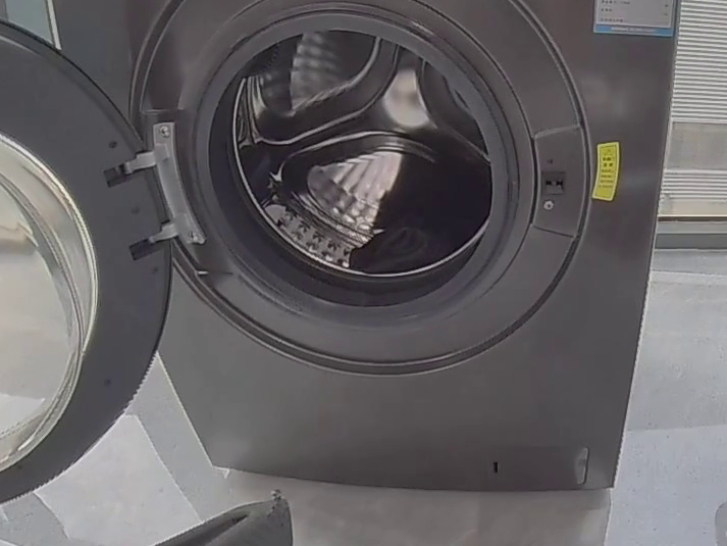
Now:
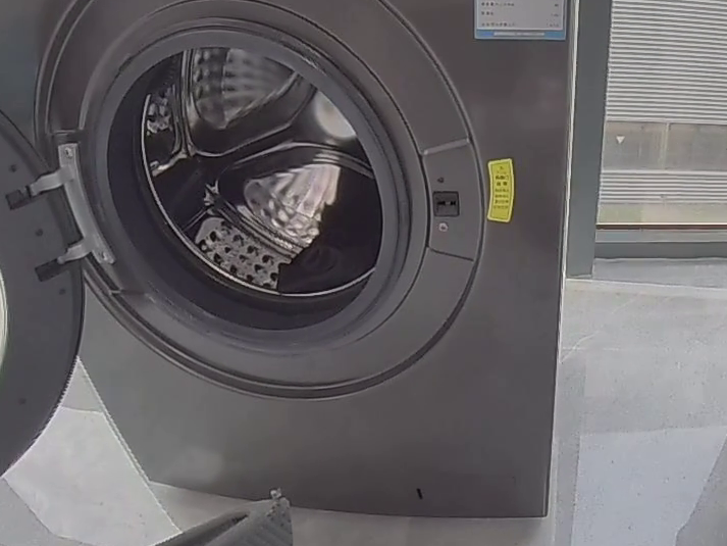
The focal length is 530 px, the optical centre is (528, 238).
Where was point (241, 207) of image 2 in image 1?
[303, 195]
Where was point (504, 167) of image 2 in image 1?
[611, 150]
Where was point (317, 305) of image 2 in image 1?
[408, 284]
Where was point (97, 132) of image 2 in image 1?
[201, 110]
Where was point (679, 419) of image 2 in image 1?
[725, 398]
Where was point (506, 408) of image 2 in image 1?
[589, 379]
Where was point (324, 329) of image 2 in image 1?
[422, 304]
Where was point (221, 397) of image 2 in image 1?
[306, 376]
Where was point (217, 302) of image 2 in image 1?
[306, 283]
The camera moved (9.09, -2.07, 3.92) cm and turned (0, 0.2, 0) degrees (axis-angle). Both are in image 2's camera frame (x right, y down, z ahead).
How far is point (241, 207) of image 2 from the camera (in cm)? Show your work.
Same point in image 1: (303, 195)
Lens distortion: too large to triangulate
Depth ≈ 71.1 cm
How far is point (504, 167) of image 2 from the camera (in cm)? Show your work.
Same point in image 1: (611, 150)
Lens distortion: small
Corrected for the turn = (611, 150) rotated by (0, -0.2, 0) degrees = (609, 150)
Disparity in x = 609 - 504 = 105 px
Pixels from centre = 609 - 528 = 81 px
Depth = (focal length · move right - pixels from centre · move ahead) / disparity = (530 · 9.09 - 81 · 3.92) / 105 = (4817.7 - 317.52) / 105 = 4500.18 / 105 = 42.9 cm
